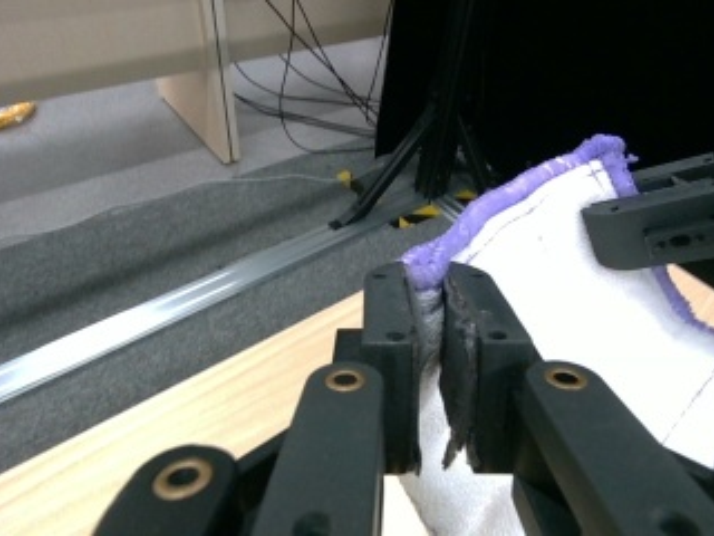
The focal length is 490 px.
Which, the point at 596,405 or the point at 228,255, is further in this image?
the point at 228,255

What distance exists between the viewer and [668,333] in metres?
0.149

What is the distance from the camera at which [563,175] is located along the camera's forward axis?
0.155 meters

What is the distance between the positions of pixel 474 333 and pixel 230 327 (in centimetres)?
112.0

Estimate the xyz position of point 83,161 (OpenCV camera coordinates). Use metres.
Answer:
(-0.848, -0.330, 1.552)

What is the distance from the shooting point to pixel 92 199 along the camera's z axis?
142.5 cm

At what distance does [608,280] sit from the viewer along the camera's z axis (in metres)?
0.155

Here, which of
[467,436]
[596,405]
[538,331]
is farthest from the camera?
[538,331]

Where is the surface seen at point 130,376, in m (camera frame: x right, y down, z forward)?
(-0.474, 0.227, 1.042)

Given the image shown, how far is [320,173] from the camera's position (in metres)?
1.609

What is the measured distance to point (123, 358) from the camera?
106.8 centimetres

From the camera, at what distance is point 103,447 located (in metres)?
0.307

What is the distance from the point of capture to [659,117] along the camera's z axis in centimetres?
93.2

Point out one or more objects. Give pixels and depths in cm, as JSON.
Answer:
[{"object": "grey floor", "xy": [81, 257], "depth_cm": 126.7}, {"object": "cloth", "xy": [583, 278], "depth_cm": 15.1}]

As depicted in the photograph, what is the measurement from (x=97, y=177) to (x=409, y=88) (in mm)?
967

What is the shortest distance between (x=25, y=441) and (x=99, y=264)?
1.517 ft

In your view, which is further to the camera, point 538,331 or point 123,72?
point 123,72

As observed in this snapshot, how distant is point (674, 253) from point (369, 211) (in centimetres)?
129.0
